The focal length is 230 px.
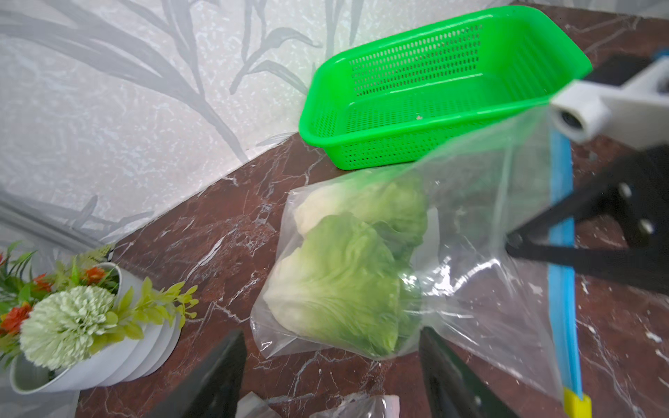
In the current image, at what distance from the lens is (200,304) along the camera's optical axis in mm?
366

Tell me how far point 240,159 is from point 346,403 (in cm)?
50.5

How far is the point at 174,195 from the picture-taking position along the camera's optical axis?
1.811 ft

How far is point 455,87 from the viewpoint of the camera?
0.463 m

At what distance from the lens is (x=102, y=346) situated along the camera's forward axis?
220mm

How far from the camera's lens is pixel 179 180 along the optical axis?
544 millimetres

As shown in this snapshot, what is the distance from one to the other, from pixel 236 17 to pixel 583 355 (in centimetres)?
63.3

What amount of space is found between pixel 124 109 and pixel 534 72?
68.5 cm

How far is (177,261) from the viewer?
434mm

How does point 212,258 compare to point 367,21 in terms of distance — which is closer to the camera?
point 212,258

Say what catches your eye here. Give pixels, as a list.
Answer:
- clear plastic zip-top bag (470, 217)

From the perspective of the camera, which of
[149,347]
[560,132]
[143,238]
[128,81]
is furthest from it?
[143,238]

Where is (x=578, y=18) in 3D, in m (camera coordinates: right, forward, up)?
(0.500, 0.476, 0.361)

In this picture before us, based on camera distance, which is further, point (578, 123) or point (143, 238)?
point (143, 238)

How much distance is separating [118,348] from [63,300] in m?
0.082

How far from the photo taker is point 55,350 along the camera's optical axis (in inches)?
7.87

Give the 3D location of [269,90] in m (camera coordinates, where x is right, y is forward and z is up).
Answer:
(-0.140, 0.514, 0.240)

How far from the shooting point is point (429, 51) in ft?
1.493
